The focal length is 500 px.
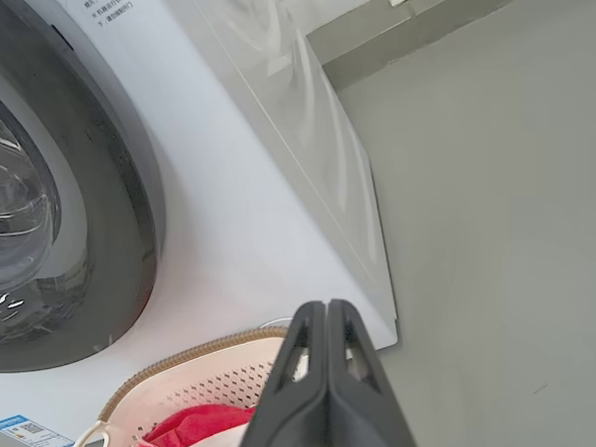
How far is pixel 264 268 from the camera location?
1.610 feet

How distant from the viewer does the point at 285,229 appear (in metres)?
0.458

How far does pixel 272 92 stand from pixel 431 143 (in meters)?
0.429

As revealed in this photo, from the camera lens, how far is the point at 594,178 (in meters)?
0.602

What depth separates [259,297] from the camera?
518 mm

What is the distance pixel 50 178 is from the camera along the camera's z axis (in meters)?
0.397

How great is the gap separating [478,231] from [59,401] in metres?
0.594

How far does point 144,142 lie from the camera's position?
0.392m

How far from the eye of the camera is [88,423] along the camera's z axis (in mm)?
684

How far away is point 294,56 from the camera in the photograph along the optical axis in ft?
2.066

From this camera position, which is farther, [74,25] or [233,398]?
[233,398]

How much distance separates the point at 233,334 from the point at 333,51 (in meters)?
0.776

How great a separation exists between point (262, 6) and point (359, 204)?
10.49 inches

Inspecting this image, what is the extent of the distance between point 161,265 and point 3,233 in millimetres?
174

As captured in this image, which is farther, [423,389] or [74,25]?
[423,389]

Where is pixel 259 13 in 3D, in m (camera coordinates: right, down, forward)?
(-0.042, -0.229, 0.548)

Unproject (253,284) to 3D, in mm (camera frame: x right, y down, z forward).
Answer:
(-45, 63, 506)

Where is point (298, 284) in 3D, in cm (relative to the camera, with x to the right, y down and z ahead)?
(0.0, 6.3, 50.5)

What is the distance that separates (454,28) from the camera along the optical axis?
1070 mm

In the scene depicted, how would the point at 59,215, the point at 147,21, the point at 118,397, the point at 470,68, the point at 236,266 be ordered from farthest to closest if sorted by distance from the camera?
the point at 470,68 → the point at 118,397 → the point at 236,266 → the point at 59,215 → the point at 147,21

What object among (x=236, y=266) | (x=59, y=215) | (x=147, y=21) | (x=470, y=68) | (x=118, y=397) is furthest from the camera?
(x=470, y=68)

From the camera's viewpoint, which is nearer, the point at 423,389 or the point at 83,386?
the point at 423,389

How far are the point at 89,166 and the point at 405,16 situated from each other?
889 millimetres
